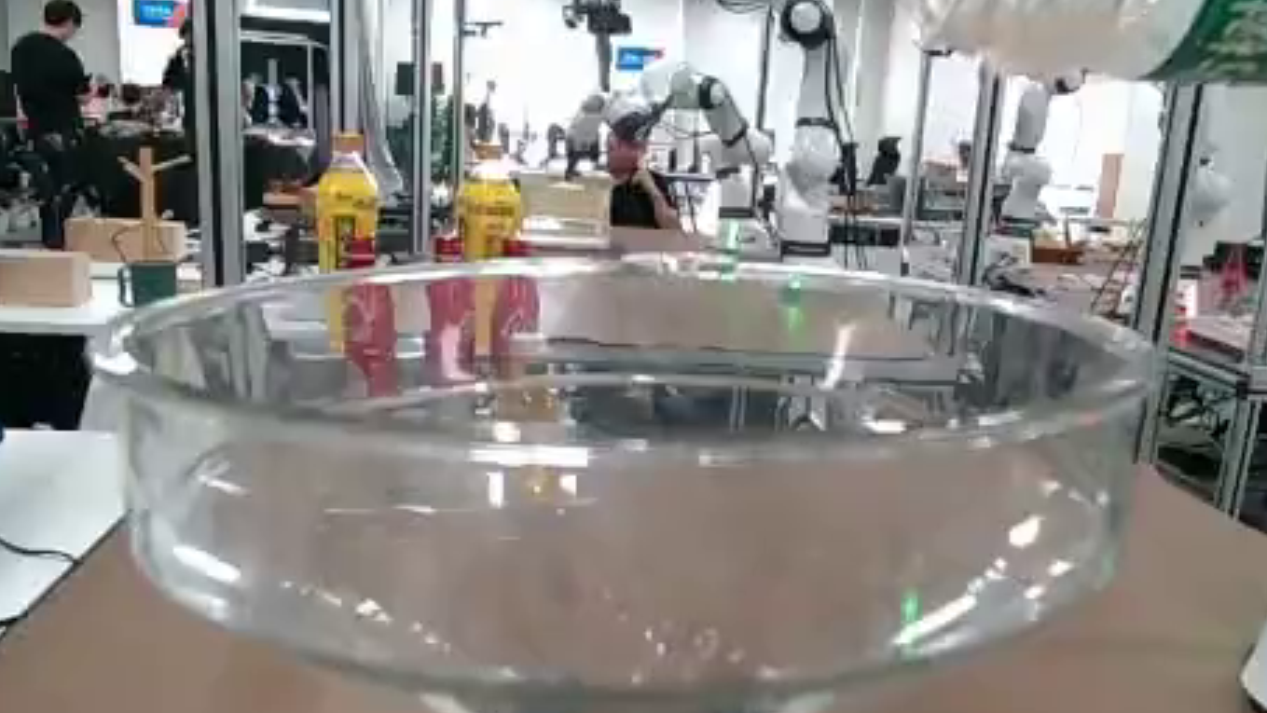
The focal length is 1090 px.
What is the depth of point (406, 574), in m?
0.094
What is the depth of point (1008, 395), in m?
0.163
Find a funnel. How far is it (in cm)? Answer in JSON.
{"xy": [627, 507], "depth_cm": 9.1}
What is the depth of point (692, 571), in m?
0.092
